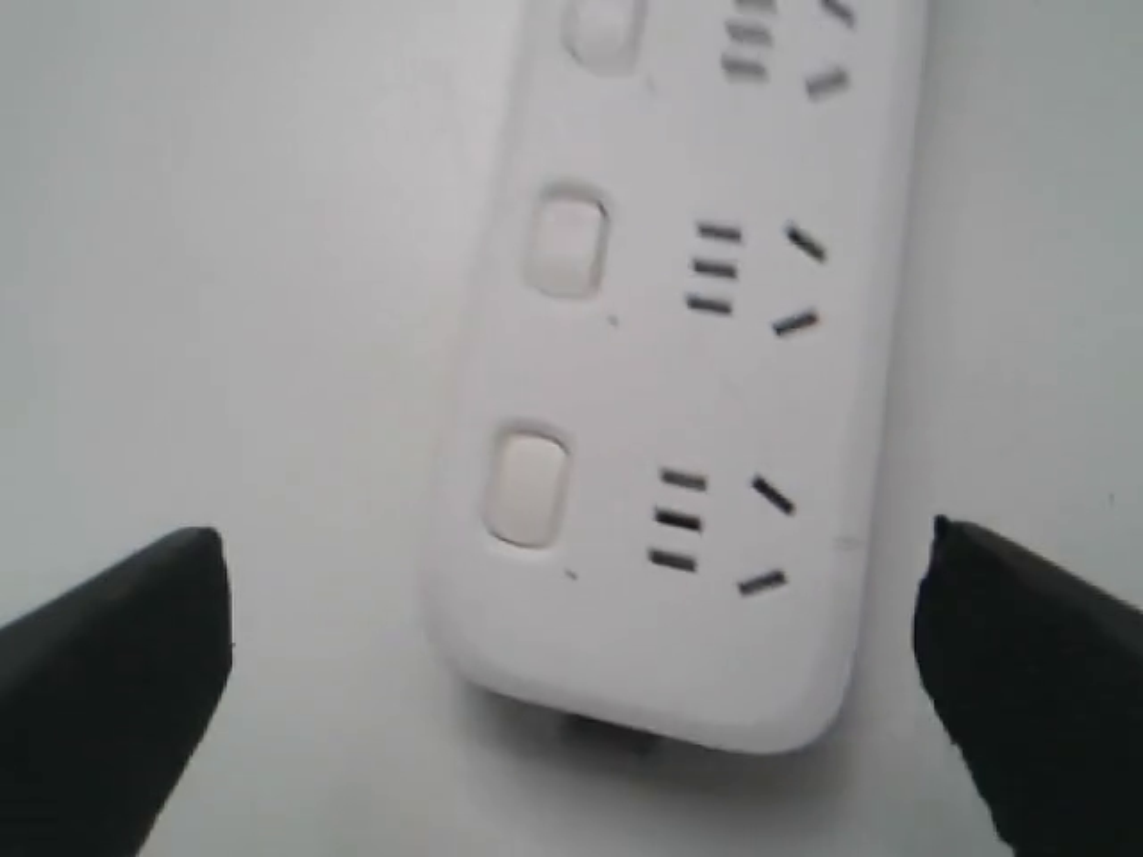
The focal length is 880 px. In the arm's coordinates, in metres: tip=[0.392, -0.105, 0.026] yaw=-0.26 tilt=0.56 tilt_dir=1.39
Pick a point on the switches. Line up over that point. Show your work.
Switches: at (525, 486)
Where the gripper would land: (584, 614)
Error right in the image: about -0.010 m
Error up in the image: about 0.020 m
Image right, in the arm's axes = (cos(yaw), sin(yaw)) = (cos(-0.26), sin(-0.26)) = (0.966, -0.257)
Image up, in the arm's axes = (-sin(yaw), cos(yaw)) = (0.257, 0.966)
Move = error right * image right + error up * image up = -0.010 * (0.966, -0.257) + 0.020 * (0.257, 0.966) = (-0.005, 0.022) m
Goal = tip + move = (0.392, -0.105) + (-0.005, 0.022) = (0.387, -0.083) m
Distance to move = sqrt((-0.005)^2 + 0.022^2) = 0.023 m
Lined up before the move (within 0.02 m)? 0.023 >= 0.02, so no
